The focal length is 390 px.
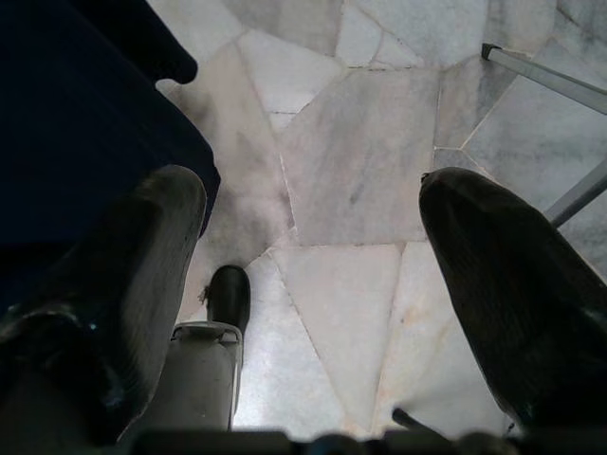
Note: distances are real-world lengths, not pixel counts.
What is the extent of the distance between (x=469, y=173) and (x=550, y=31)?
78.7cm

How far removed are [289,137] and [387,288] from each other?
0.996 ft

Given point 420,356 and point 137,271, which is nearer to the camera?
point 137,271

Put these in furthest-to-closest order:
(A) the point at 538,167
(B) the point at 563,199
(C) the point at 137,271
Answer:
(A) the point at 538,167
(B) the point at 563,199
(C) the point at 137,271

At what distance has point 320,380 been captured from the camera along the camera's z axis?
640mm

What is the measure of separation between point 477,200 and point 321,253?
1.881ft

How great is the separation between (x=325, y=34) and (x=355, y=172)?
0.803 ft

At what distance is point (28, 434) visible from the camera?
69 mm

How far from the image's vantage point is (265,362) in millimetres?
634

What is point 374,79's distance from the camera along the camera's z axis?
66.5cm

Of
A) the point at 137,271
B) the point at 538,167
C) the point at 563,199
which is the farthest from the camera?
the point at 538,167

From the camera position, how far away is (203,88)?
25.43 inches

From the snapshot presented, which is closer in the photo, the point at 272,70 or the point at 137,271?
the point at 137,271

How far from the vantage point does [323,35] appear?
26.15 inches

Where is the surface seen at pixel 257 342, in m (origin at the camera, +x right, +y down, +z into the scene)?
(-0.077, 0.199, 0.634)

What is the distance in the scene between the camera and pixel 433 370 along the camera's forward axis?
0.653 metres

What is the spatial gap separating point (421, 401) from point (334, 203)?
36.8 cm

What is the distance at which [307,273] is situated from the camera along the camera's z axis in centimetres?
64.2

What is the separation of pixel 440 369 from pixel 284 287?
0.302 m

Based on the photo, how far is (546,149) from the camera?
67.8cm

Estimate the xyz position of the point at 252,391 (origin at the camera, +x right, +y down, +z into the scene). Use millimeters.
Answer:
(-84, 278, 631)

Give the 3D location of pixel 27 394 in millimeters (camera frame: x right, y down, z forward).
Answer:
(-44, 27, 61)

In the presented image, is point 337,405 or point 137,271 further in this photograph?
point 337,405
